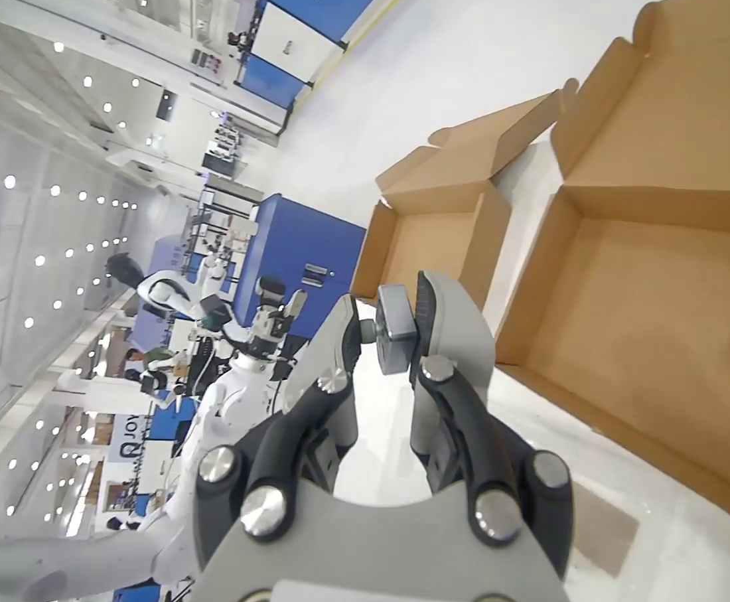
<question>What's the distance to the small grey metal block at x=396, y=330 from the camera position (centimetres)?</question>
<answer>11.6 cm, roughly.</answer>
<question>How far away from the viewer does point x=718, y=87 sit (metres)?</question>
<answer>Looks like 0.252 m.</answer>
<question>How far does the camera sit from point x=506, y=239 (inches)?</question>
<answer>About 18.4 in from the camera.</answer>
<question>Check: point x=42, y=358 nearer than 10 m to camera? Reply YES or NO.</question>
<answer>YES</answer>
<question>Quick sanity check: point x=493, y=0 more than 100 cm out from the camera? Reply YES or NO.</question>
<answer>YES</answer>
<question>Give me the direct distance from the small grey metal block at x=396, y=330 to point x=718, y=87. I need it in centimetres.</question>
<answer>About 40.1 cm, straight-line.</answer>
